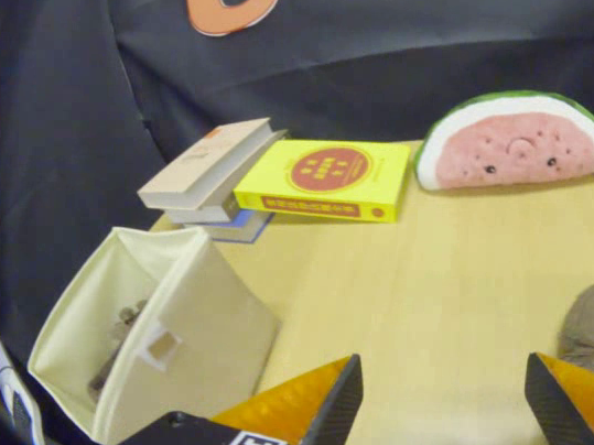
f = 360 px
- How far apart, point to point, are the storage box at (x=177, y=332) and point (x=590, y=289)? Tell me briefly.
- roughly 15 inches
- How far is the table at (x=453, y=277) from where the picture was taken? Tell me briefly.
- It's roughly 15 inches from the lens.
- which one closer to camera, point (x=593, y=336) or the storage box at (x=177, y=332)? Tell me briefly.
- Point (x=593, y=336) is closer to the camera.
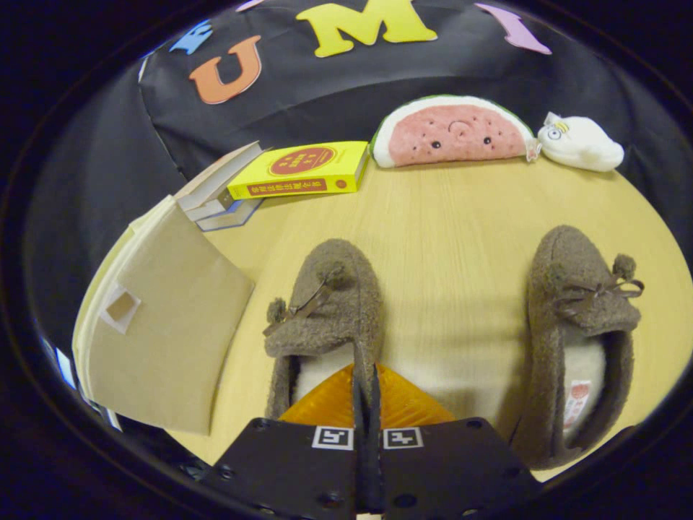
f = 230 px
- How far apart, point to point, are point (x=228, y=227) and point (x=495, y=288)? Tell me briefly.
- roughly 18 inches
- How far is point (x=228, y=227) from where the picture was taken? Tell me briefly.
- It's roughly 17 inches from the lens.
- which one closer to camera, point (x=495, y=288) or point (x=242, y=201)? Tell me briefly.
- Point (x=495, y=288) is closer to the camera.
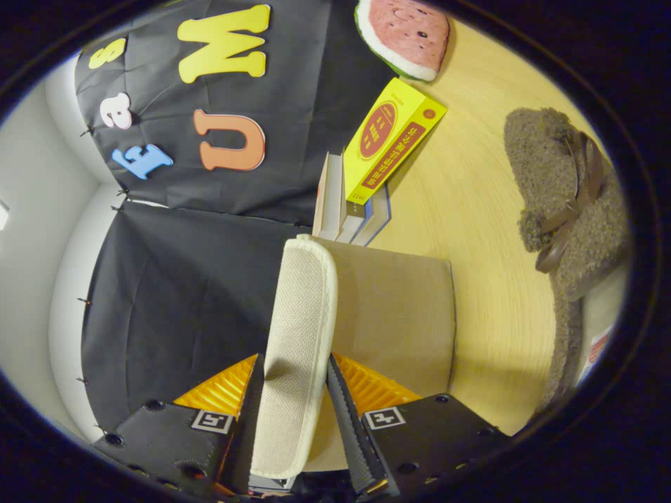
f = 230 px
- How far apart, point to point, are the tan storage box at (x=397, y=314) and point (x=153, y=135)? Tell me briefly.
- roughly 48 inches
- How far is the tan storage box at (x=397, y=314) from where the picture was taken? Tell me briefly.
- It's roughly 6 inches from the lens.
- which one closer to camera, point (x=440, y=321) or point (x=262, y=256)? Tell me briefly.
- Point (x=440, y=321) is closer to the camera.
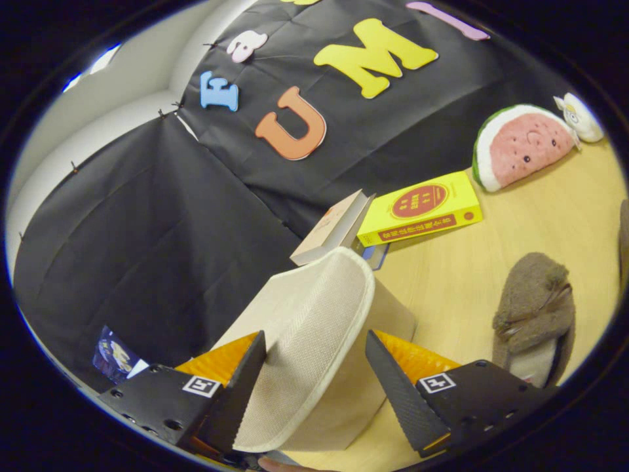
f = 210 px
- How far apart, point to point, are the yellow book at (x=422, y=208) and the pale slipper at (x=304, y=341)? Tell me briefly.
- roughly 15 inches
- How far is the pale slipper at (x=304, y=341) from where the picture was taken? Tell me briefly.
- It's roughly 5 inches from the lens.
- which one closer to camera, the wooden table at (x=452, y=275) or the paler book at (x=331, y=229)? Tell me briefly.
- The wooden table is closer to the camera.
